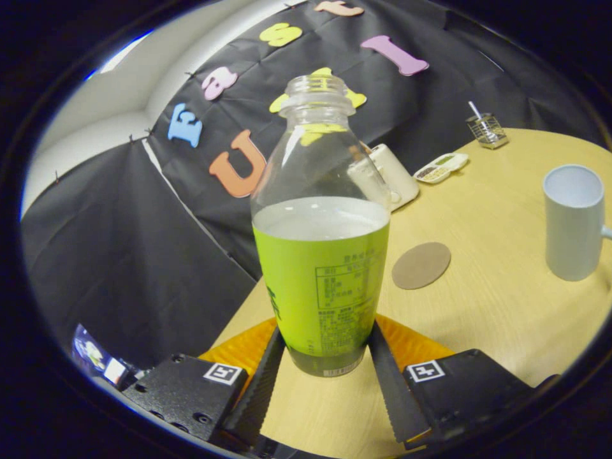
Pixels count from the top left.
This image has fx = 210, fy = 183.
Q: the wooden table at <488, 305> further than 3 in from cam
Return a boolean.
A: True
Q: Pick the nearer of pixel <422, 208> and the bottle at <320, 255>.
A: bottle at <320, 255>
Q: How far back from the lens is the cream box at <396, 174> in inches?
A: 17.1
Q: Determine whether pixel <488, 306> or pixel <216, 192> is closer to the camera.
A: pixel <488, 306>
